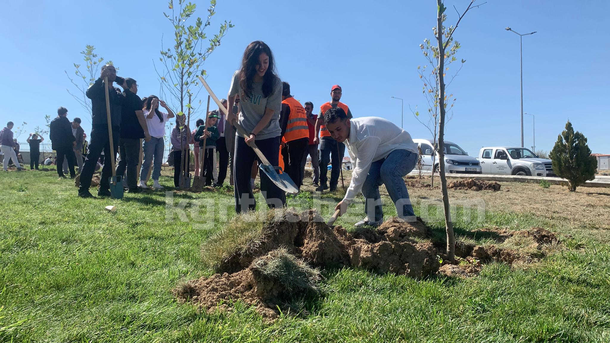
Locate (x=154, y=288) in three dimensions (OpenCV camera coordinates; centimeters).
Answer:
(-90, 70, 211)

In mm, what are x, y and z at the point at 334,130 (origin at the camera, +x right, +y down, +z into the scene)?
(310, -421, 3658)

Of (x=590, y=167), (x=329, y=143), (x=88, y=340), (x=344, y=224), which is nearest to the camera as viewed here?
(x=88, y=340)

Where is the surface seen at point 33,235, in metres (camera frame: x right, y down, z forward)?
(-2.36, 0.56, 3.07)

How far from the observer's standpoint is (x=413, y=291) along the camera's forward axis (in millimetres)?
2207

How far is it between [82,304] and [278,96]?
245cm

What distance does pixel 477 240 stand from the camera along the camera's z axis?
351 centimetres

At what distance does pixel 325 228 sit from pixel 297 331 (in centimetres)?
112

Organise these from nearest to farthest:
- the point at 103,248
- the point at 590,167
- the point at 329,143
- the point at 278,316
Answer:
the point at 278,316
the point at 103,248
the point at 329,143
the point at 590,167

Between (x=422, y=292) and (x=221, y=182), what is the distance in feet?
22.0

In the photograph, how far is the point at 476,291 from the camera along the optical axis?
2.20 m

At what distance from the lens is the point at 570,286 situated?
228cm

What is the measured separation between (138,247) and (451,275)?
96.4 inches

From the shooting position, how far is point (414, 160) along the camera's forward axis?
4.10 meters

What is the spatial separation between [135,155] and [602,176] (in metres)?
18.8

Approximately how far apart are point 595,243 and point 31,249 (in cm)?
486

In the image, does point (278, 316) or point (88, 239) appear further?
point (88, 239)

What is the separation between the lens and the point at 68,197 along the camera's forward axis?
5457 millimetres

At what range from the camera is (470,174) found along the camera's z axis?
14.2 metres

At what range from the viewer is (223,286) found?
212 centimetres

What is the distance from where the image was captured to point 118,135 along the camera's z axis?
6.30 meters

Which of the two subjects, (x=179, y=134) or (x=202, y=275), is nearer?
(x=202, y=275)

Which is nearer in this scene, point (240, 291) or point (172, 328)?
point (172, 328)
